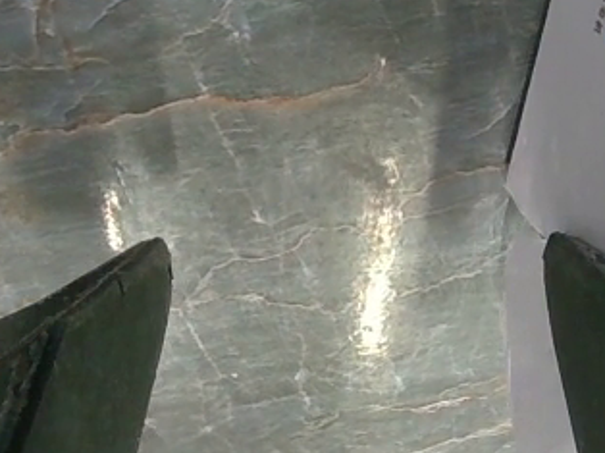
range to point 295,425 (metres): 0.23
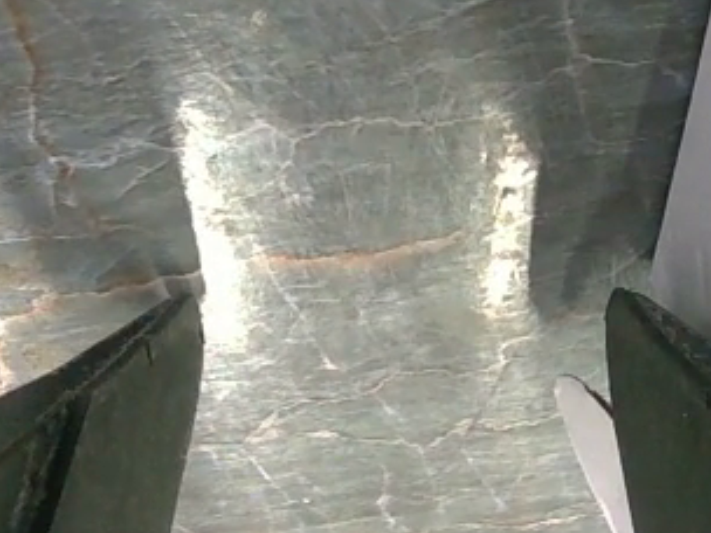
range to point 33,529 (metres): 0.09
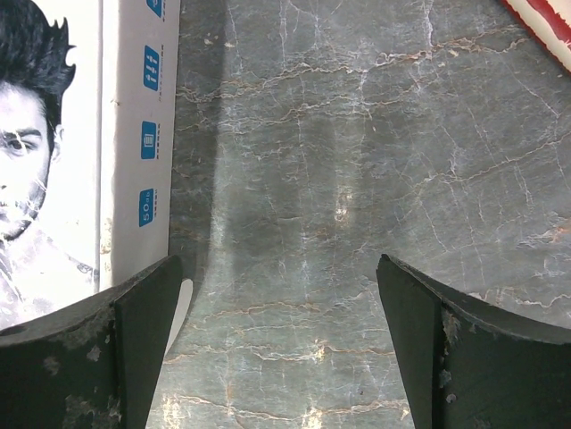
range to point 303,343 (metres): 0.20
